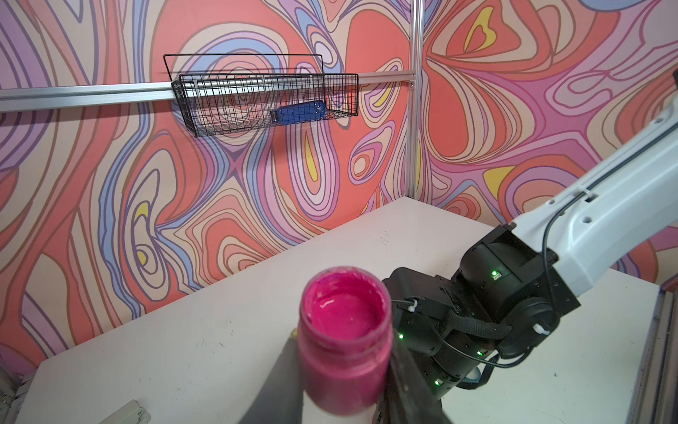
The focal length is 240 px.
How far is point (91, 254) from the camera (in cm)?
49.9
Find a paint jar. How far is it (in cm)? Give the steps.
Position in the image: (344, 337)
Opposite edges: (297, 340), (392, 340)
Span in the image = 392 − 297 = 95 px
True span ≈ 2.8 cm
Depth = focal length × true span ÷ span in the image = 240 × 2.8 ÷ 95 = 7.1 cm
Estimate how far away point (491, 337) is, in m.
0.211
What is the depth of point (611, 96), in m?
0.527
